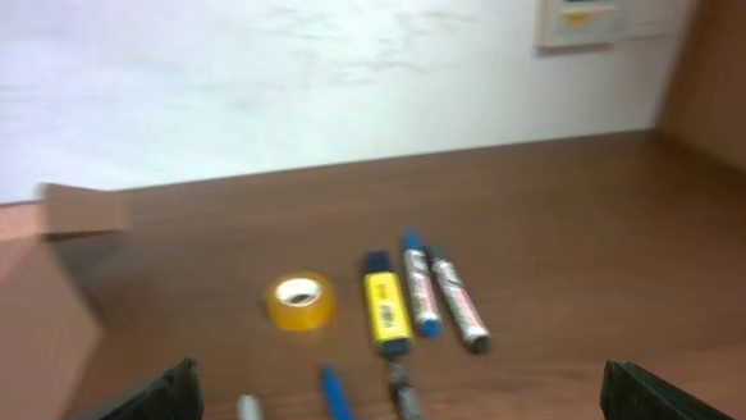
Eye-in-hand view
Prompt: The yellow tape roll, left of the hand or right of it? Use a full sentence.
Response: Horizontally, the yellow tape roll is offset from the gripper to the left.

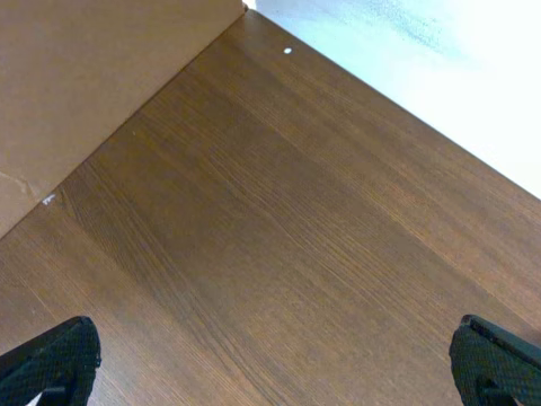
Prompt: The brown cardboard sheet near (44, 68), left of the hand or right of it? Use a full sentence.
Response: Horizontally, the brown cardboard sheet is offset from the gripper to the left.

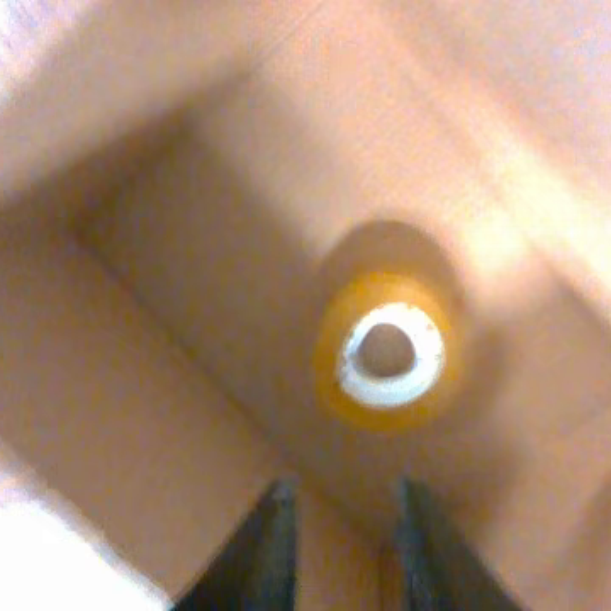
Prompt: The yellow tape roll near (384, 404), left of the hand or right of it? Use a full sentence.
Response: Horizontally, the yellow tape roll is offset from the gripper to the right.

